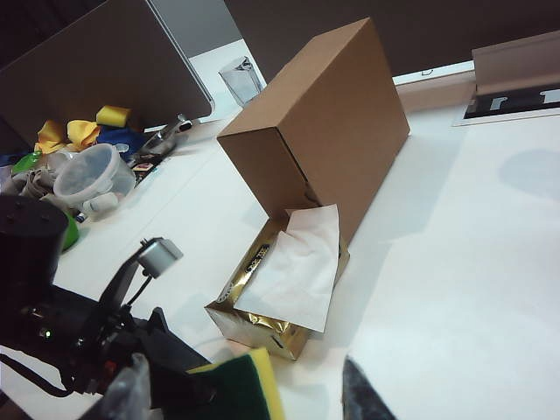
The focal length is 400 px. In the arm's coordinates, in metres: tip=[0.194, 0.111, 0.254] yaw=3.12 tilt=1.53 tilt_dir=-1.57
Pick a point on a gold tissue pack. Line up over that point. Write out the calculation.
Gold tissue pack: pixel (272, 306)
Where the gripper would land: below the image
Gap right in the image ≈ -0.088 m
Gap up in the image ≈ 0.197 m
Image right, in the arm's axes = (cos(yaw), sin(yaw)) = (cos(3.12), sin(3.12)) = (-1.000, 0.022)
Image up, in the arm's axes = (-sin(yaw), cos(yaw)) = (-0.022, -1.000)
Move = gap right × image right + gap up × image up = -0.088 × (-1.000, 0.022) + 0.197 × (-0.022, -1.000) = (0.084, -0.199) m
Target = tip + move = (0.194, 0.111) + (0.084, -0.199) = (0.278, -0.088) m
Length of the move = √(0.084² + (-0.199)²) = 0.216 m
Lined up already (within 0.02 m)? 0.216 ≥ 0.02, so no
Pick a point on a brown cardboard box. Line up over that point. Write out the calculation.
Brown cardboard box: pixel (324, 131)
Where the gripper would land: below the image
Gap right in the image ≈ 0.004 m
Gap up in the image ≈ 0.335 m
Image right, in the arm's axes = (cos(yaw), sin(yaw)) = (cos(3.12), sin(3.12)) = (-1.000, 0.022)
Image up, in the arm's axes = (-sin(yaw), cos(yaw)) = (-0.022, -1.000)
Move = gap right × image right + gap up × image up = 0.004 × (-1.000, 0.022) + 0.335 × (-0.022, -1.000) = (-0.011, -0.335) m
Target = tip + move = (0.194, 0.111) + (-0.011, -0.335) = (0.183, -0.224) m
Length of the move = √((-0.011)² + (-0.335)²) = 0.335 m
Lined up already (within 0.02 m)? 0.335 ≥ 0.02, so no
